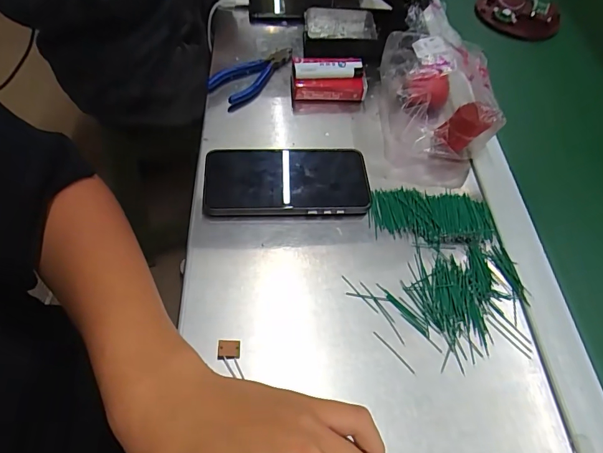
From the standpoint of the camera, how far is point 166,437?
0.677ft

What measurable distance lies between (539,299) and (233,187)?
295 millimetres

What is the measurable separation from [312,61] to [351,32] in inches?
4.72

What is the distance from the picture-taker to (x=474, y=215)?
415 millimetres

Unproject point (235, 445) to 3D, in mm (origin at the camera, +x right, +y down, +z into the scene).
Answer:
(-33, 106, 199)

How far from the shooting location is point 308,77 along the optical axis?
480mm

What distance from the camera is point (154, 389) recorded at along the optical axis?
0.728ft

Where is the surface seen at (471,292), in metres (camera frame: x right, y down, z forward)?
(0.150, 0.059, 0.372)

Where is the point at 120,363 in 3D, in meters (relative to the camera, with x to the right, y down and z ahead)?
(-0.104, 0.078, 0.230)

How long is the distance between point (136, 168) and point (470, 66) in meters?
0.737

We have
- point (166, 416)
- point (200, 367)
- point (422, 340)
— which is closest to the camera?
point (166, 416)

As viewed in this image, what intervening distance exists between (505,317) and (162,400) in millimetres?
292

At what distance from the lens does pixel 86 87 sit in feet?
2.350

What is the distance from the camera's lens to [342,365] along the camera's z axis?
326 mm

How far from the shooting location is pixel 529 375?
0.339 m

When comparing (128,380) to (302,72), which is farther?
(302,72)

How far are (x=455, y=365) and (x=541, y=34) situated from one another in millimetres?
529

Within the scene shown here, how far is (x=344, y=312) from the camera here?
0.353 metres

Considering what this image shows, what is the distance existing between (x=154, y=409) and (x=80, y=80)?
2.244ft

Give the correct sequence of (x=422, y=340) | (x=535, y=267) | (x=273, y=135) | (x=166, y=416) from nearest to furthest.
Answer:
(x=166, y=416)
(x=422, y=340)
(x=535, y=267)
(x=273, y=135)

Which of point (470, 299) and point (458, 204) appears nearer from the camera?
point (470, 299)

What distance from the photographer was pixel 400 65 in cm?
45.7

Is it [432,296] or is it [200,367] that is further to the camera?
[432,296]
